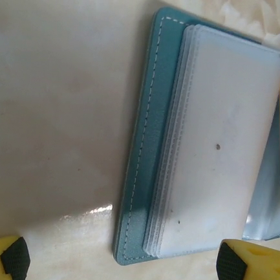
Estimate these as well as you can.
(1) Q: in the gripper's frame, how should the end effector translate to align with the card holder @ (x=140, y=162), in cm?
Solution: Right 0.7 centimeters, then up 2.6 centimeters.
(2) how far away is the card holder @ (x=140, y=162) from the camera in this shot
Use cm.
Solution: Approx. 10.1 centimeters.
